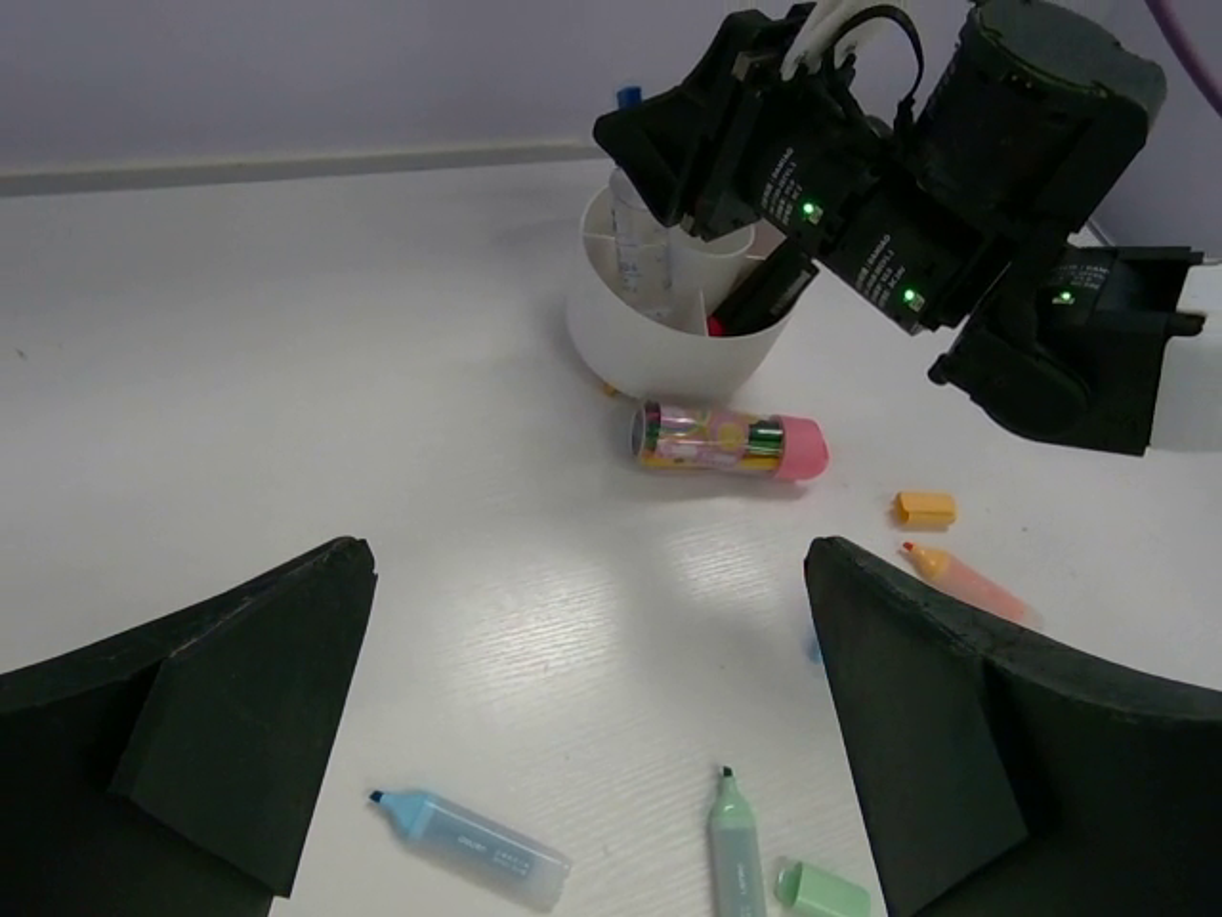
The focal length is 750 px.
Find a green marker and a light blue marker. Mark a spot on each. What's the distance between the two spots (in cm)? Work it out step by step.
Green marker: pixel (732, 820), depth: about 38.4 cm
Light blue marker: pixel (478, 849), depth: about 35.5 cm
Gap in the image plane: about 12.6 cm
Depth gap = 38.4 - 35.5 = 2.9 cm
Total distance = sqrt(gap in the image plane^2 + depth gap^2) = sqrt(12.6^2 + 2.9^2) = 12.9 cm
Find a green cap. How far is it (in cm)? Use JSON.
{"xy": [825, 889], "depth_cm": 37.4}
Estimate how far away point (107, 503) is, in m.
0.408
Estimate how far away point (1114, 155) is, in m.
0.248
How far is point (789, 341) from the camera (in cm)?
58.2
